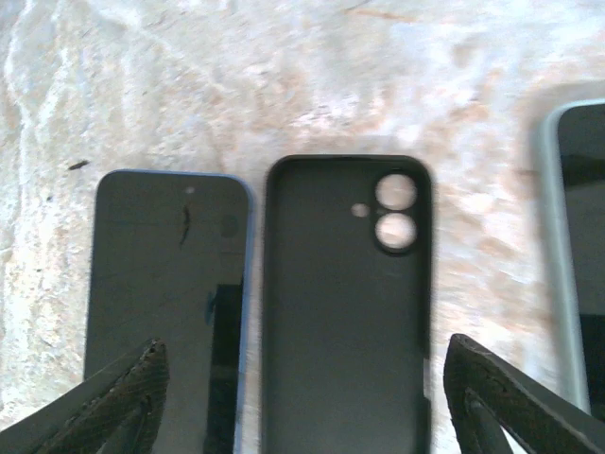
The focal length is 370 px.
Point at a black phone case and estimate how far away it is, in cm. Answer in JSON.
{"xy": [347, 300], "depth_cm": 16.3}
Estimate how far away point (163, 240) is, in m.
0.16
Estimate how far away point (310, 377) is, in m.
0.16
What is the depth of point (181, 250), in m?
0.16
